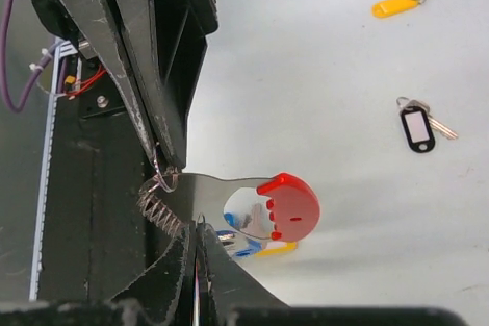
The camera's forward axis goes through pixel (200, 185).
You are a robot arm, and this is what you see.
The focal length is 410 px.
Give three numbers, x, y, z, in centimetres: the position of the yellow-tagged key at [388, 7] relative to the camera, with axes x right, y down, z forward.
(20.2, -19.0, 43.3)
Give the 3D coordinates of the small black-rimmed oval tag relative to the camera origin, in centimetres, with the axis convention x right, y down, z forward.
(19.9, -4.9, 36.8)
